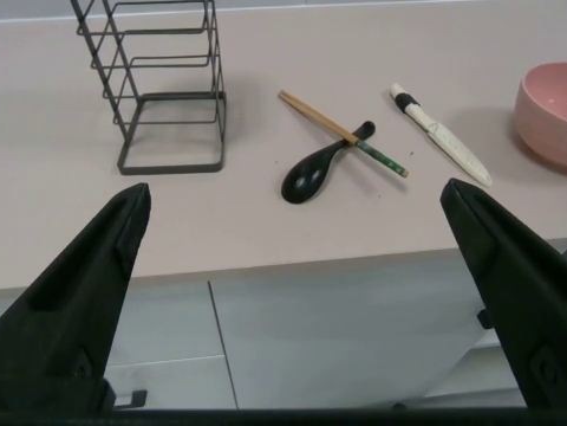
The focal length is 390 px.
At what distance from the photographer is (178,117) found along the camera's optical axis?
0.494 m

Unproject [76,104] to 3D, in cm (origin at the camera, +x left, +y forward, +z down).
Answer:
(28.5, 51.9, -14.8)

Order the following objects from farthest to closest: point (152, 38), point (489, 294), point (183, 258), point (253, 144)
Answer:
point (152, 38) → point (253, 144) → point (183, 258) → point (489, 294)

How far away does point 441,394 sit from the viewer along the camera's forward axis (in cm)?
87.3

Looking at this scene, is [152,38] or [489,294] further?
[152,38]

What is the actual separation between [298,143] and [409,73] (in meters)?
0.254

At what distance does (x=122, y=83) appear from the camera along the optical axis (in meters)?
0.551

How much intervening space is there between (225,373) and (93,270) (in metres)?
0.513

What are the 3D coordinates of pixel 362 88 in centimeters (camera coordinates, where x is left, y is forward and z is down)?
(-11.2, 56.3, -17.9)

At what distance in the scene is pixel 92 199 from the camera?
0.394 meters

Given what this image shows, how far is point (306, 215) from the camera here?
0.381 metres

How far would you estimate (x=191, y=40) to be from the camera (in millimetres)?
672

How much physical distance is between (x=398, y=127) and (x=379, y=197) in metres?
0.138

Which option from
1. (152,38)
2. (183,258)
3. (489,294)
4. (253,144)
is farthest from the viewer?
(152,38)

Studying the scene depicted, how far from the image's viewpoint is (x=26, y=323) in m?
0.072

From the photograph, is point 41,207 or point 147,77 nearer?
point 41,207

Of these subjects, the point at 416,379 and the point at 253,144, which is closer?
the point at 253,144

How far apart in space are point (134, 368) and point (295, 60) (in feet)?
1.682

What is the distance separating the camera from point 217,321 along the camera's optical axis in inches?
16.77

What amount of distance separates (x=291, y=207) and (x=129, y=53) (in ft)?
1.431

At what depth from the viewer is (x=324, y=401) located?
0.720 m

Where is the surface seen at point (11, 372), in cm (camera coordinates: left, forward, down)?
(4.6, 6.3, 2.7)

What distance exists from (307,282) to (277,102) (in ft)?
0.880
